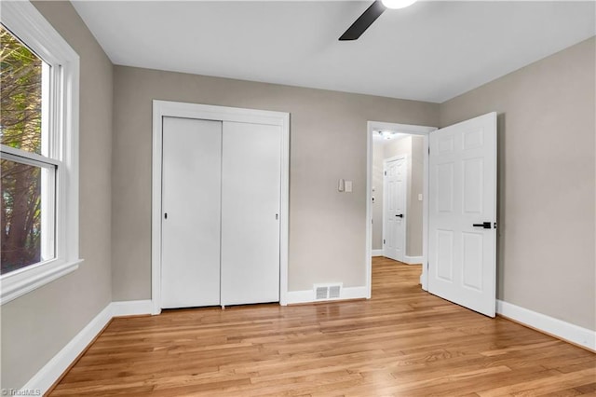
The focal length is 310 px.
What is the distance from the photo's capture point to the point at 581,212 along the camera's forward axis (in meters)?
2.48

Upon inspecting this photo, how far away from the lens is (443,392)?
72.6 inches

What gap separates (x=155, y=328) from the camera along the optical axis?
2.72m

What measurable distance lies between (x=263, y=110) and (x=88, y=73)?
5.19ft

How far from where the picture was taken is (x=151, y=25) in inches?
90.9

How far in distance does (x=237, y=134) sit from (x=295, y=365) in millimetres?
2267

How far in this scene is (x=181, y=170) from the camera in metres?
3.13

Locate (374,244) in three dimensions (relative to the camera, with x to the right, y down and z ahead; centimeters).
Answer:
(171, 102, 681)

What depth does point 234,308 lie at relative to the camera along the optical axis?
324cm

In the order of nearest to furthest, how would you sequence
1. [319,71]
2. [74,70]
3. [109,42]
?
[74,70] → [109,42] → [319,71]

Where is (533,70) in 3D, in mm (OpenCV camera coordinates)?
(2196, -1196, 2863)

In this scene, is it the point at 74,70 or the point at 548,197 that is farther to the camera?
the point at 548,197

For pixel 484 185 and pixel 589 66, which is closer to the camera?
pixel 589 66

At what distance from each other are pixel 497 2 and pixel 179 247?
3.28 m

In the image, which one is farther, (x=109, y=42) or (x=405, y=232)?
(x=405, y=232)

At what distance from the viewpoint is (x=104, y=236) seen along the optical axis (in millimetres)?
2740

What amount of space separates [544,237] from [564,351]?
94 cm

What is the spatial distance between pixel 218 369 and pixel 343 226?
203 centimetres

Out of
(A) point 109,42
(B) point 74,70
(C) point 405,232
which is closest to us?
(B) point 74,70

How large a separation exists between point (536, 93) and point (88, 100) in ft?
12.6

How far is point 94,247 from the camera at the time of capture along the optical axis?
8.18ft

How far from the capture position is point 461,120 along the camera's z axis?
3.68 metres

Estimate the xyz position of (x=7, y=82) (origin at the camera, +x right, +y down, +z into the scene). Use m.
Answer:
(-1.43, -0.57, 1.52)
